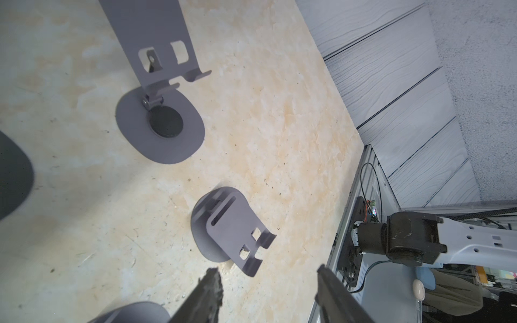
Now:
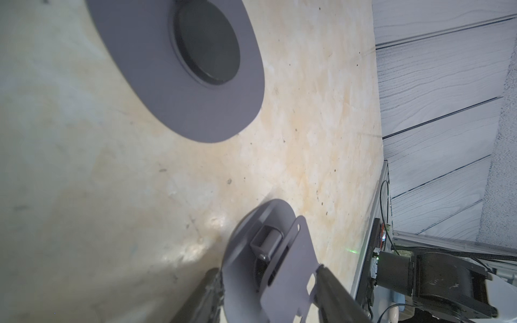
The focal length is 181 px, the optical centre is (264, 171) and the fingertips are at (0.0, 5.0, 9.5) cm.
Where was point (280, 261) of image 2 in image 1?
[221, 215]
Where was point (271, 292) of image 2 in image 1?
[215, 229]
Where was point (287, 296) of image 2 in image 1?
[233, 236]
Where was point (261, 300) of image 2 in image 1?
[208, 231]
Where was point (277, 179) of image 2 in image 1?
[224, 175]
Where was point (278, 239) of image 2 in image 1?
[221, 204]
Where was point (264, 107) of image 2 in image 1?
[206, 138]
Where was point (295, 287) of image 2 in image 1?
[239, 231]
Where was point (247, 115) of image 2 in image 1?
[194, 145]
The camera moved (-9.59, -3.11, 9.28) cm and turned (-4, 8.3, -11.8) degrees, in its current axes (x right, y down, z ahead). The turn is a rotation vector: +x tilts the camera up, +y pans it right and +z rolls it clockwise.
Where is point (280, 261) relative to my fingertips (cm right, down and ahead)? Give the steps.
In image 1: (221, 215)
Lens distortion: small
With the camera's turn undone = (221, 215) rotated by (4, -8.3, 11.8) degrees = (186, 191)
Parallax in x = 186 - 280 = -94 px
Pixels from centre = 186 - 264 = -78 px
Depth = (focal length × move right - pixels from centre × move ahead) / parallax = (181 × (-9.59) - (-78) × 9.28) / (-94) = (-1735.79 - (-723.84)) / (-94) = -1011.95 / (-94) = 10.8 cm
Right of the camera ≈ 0.9 cm
Down from the camera ≈ 5.1 cm
Offset = (right, down, depth) - fingertips = (0.9, 5.1, 10.8) - (0.0, 5.0, 9.5) = (0.9, 0.1, 1.3) cm
If I closed now, would that point be between the fingertips? maybe
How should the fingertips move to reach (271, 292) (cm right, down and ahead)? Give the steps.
In image 1: (215, 229)
Lens distortion: small
With the camera's turn undone = (215, 229) rotated by (4, -8.3, 11.8) degrees = (177, 204)
Parallax in x = 177 - 271 = -94 px
Pixels from centre = 177 - 264 = -87 px
Depth = (focal length × move right - pixels from centre × move ahead) / parallax = (181 × (-9.59) - (-87) × 9.28) / (-94) = (-1735.79 - (-807.36)) / (-94) = -928.43 / (-94) = 9.9 cm
Right of the camera ≈ 0.3 cm
Down from the camera ≈ 6.2 cm
Offset = (right, down, depth) - fingertips = (0.3, 6.2, 9.9) - (0.0, 5.0, 9.5) = (0.3, 1.2, 0.4) cm
If I closed now, would that point be between the fingertips? maybe
